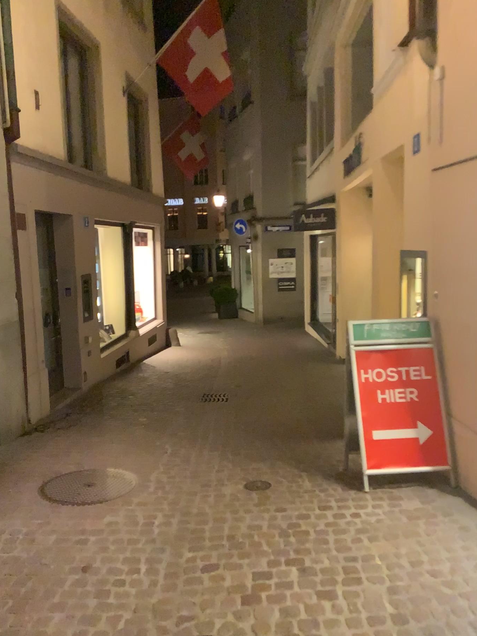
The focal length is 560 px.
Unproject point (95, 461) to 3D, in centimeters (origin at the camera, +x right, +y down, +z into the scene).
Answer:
(-119, 119, 465)

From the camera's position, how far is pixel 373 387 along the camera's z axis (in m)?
4.00

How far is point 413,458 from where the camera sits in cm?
394

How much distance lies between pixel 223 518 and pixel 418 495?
1.32m

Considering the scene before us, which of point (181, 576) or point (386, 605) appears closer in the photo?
point (386, 605)

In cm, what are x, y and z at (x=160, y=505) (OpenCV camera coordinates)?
(-53, 127, 378)

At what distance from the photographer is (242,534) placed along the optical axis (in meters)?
3.30

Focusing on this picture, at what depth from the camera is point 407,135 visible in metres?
4.39

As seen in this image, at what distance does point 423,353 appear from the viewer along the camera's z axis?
401cm

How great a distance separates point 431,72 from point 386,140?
34.5 inches

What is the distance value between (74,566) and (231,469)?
5.57 feet

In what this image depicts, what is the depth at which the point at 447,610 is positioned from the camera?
96.0 inches

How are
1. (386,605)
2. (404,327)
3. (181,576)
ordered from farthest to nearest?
1. (404,327)
2. (181,576)
3. (386,605)

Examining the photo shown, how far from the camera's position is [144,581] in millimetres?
2837

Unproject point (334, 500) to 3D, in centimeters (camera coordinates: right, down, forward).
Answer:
(64, 122, 374)

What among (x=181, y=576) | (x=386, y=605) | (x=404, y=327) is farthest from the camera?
(x=404, y=327)

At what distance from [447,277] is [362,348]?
2.49 ft

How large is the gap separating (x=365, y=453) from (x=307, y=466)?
2.25 feet

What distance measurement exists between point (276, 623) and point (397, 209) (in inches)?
140

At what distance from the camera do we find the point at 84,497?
3.90 m

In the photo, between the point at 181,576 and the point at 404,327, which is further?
the point at 404,327

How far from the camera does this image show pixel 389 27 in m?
4.56
